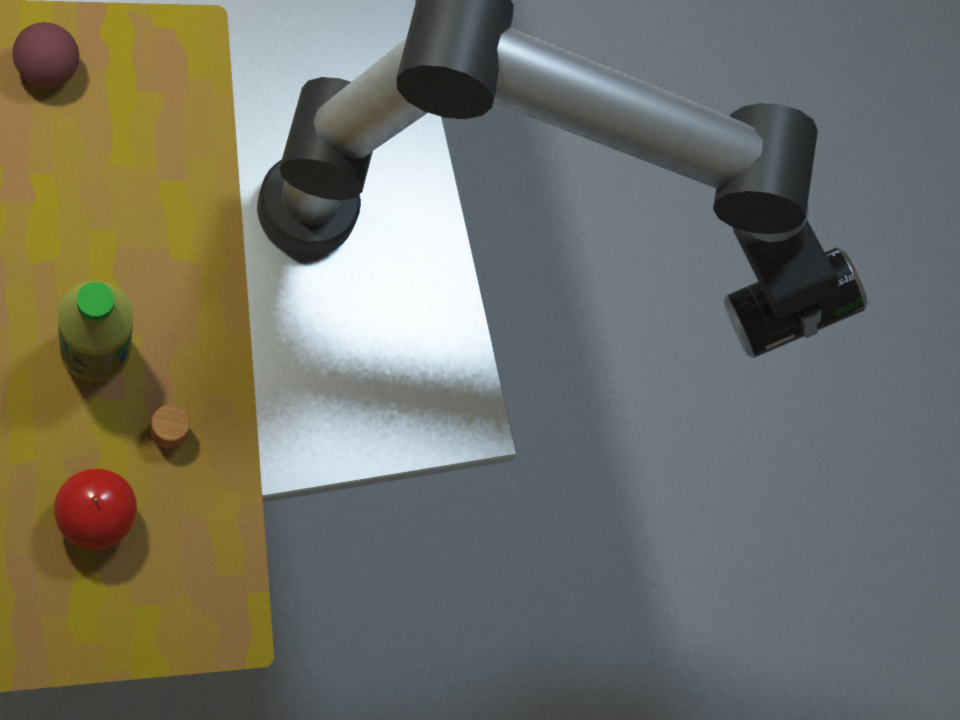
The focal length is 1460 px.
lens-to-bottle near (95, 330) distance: 1.2 meters
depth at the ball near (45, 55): 1.4 meters
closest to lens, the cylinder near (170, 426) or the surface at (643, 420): The cylinder near (170, 426)
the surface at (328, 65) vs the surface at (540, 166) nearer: The surface at (328, 65)
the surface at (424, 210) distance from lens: 1.5 meters
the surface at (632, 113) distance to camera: 1.1 meters
